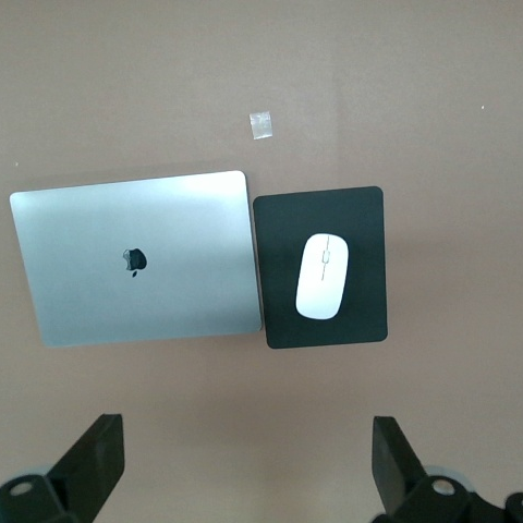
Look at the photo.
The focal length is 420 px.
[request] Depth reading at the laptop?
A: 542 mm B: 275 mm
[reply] A
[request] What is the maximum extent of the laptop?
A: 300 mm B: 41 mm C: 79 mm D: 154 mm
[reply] A
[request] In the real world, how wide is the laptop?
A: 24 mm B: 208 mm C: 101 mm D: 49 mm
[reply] B
